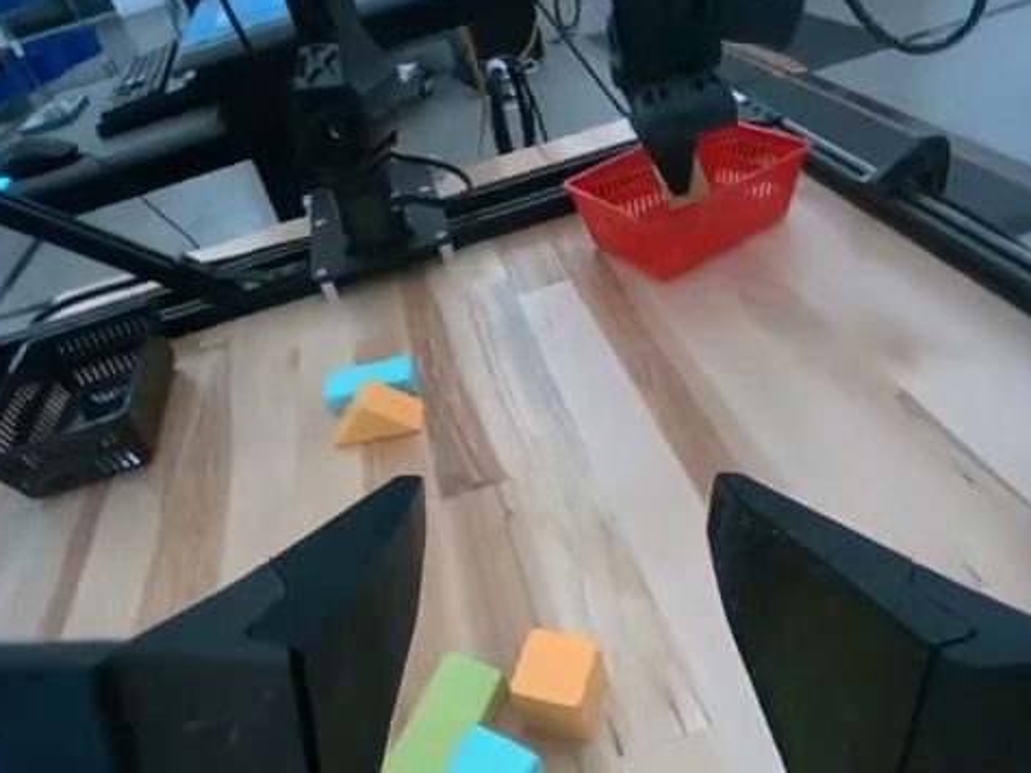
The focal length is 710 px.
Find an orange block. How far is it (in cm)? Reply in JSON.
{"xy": [561, 672], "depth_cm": 27.6}
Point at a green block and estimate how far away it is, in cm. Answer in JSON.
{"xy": [463, 695], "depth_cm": 29.1}
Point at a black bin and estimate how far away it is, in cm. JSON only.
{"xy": [48, 415], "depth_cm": 54.4}
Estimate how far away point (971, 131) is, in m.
2.38
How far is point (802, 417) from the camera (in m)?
0.39
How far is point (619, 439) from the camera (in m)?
0.41
